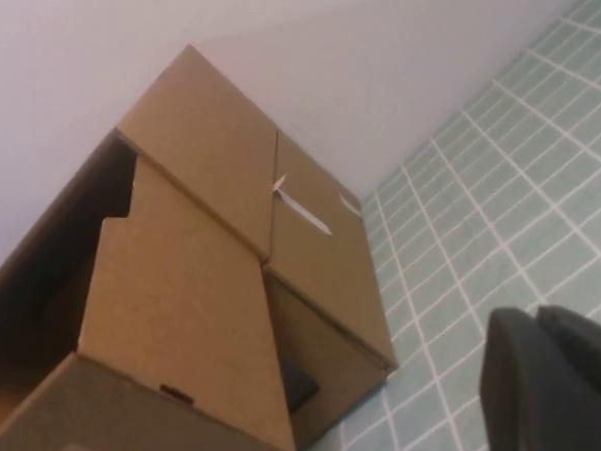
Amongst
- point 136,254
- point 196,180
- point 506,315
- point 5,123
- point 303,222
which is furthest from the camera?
point 5,123

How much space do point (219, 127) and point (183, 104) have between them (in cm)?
4.4

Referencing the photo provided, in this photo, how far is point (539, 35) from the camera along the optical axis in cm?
72.9

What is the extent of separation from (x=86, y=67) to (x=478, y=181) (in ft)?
1.438

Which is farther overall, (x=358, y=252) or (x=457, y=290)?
(x=358, y=252)

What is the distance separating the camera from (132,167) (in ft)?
1.476

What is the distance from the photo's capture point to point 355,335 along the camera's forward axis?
1.596 feet

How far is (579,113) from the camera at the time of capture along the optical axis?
553 millimetres

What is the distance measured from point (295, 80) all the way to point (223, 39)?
9.4 cm

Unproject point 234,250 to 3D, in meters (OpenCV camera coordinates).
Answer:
(-0.046, 0.017, 0.431)

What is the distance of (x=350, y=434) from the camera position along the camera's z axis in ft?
1.625

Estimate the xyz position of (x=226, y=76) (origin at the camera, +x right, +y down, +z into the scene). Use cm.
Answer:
(-8.5, -17.2, 71.9)

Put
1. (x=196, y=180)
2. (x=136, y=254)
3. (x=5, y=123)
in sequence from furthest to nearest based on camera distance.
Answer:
(x=5, y=123)
(x=196, y=180)
(x=136, y=254)

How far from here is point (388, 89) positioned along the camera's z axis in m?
0.746

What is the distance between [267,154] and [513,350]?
0.562 metres

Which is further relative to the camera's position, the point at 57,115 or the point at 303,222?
the point at 57,115

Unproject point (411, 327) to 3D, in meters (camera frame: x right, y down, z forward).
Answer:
(0.094, 0.086, 0.527)

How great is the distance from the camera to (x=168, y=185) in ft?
1.388

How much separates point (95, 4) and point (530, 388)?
0.690 meters

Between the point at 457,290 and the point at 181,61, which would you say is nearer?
the point at 457,290

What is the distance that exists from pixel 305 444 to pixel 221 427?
0.868 ft

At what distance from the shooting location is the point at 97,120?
0.723m

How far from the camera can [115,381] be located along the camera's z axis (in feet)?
0.843
